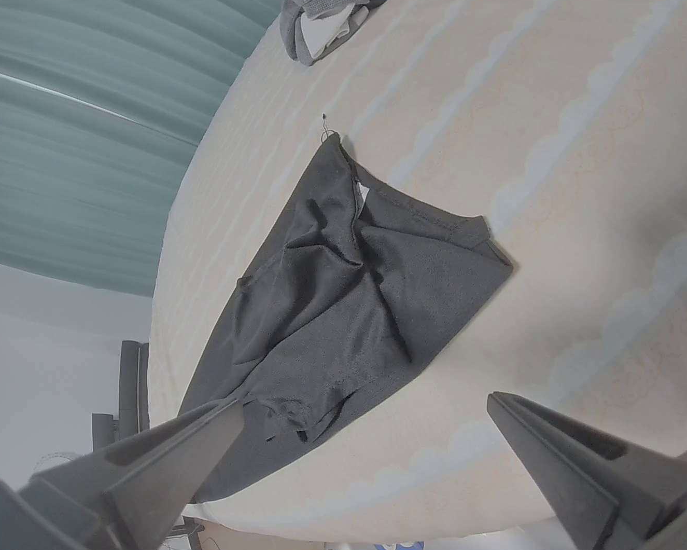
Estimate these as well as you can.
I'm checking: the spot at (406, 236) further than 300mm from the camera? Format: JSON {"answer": false}
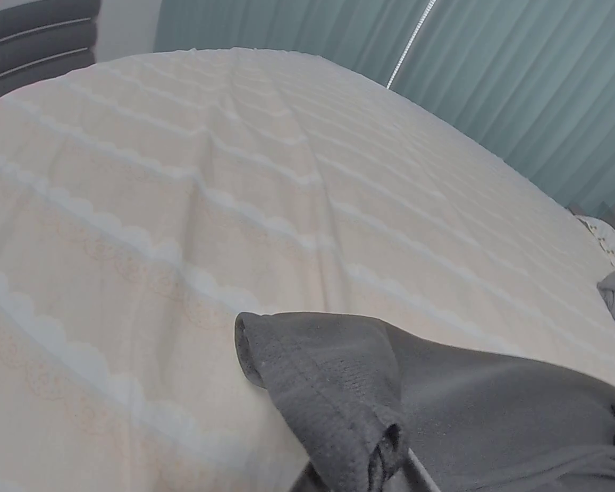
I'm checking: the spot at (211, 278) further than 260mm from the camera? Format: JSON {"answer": false}
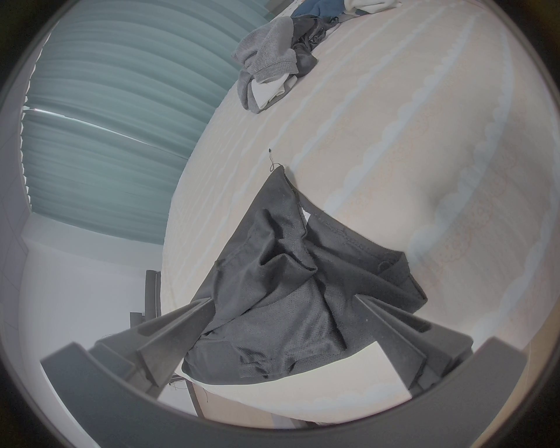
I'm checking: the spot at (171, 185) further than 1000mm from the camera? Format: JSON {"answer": true}
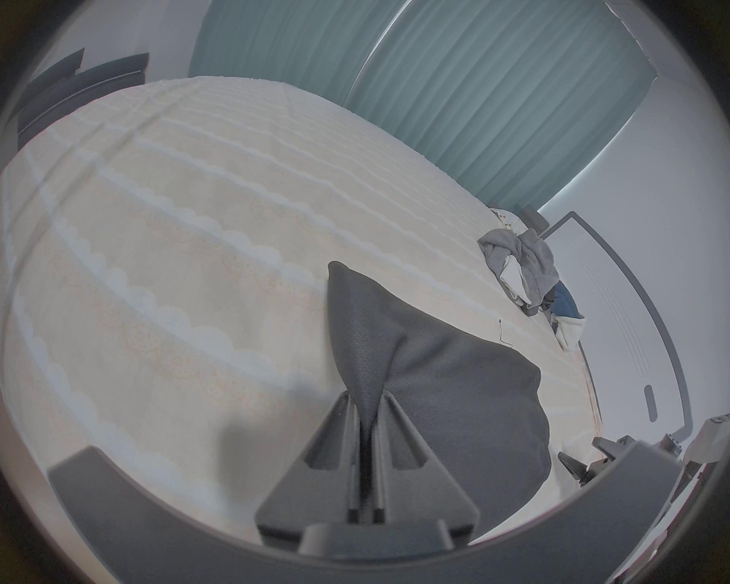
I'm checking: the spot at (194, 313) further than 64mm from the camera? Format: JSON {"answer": true}
